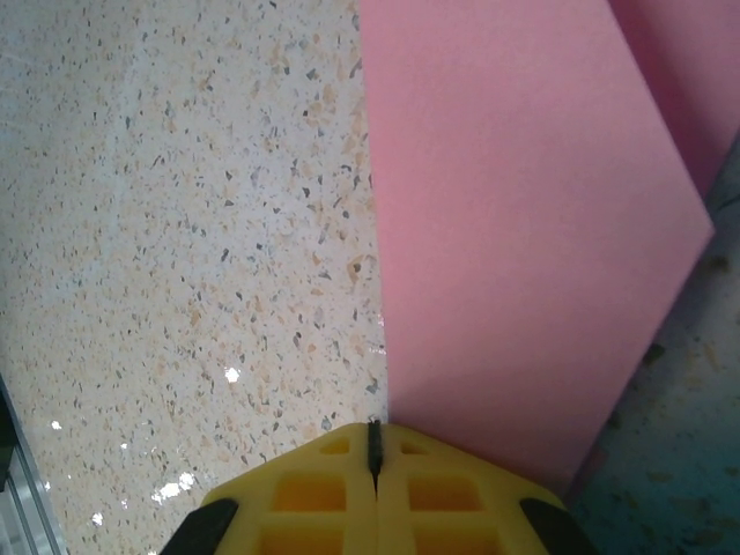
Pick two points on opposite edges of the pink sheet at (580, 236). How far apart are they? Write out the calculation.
Physical size ≈ 5.3 cm
Edge pixels: (381, 252), (711, 227)
Size in the image = √((711 - 381)² + (252 - 227)²) = 331 px
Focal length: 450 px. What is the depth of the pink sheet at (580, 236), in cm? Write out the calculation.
Depth = focal length × physical size / size in the image = 450 × 5.3 / 331 = 7.2 cm
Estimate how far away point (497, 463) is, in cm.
8.0
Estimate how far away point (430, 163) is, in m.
0.08
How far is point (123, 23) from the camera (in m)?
0.16
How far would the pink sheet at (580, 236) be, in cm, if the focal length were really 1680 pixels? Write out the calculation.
Depth = focal length × physical size / size in the image = 1680 × 5.3 / 331 = 26.9 cm
